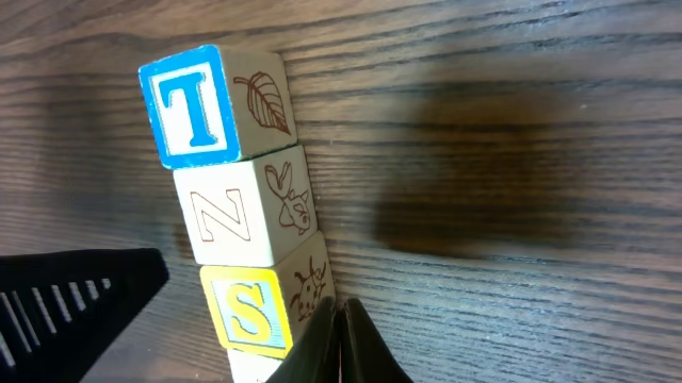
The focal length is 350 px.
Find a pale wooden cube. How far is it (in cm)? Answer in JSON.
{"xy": [247, 203], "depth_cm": 9.3}
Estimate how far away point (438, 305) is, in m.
0.11
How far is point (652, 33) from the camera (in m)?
0.07
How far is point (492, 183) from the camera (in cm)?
9.6
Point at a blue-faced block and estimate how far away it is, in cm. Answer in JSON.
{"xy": [214, 86], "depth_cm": 8.7}
